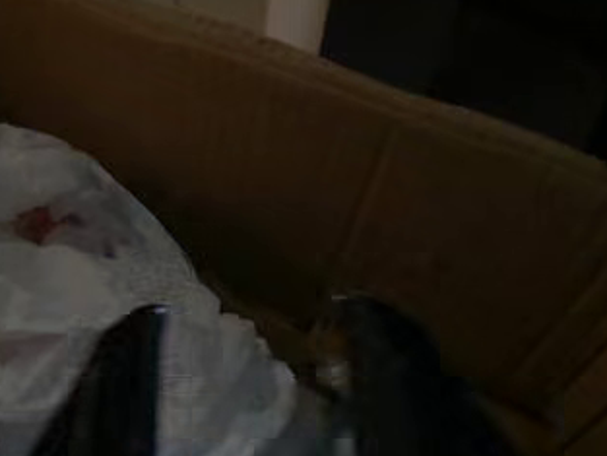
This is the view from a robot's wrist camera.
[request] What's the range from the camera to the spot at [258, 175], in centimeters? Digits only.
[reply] 39.2
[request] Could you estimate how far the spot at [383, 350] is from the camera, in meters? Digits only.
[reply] 0.097
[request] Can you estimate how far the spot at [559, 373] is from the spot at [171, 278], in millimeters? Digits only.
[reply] 200
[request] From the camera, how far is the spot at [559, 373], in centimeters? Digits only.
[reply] 41.2
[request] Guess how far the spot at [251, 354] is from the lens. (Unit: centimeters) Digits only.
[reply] 32.1
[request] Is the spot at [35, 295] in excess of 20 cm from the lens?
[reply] Yep.
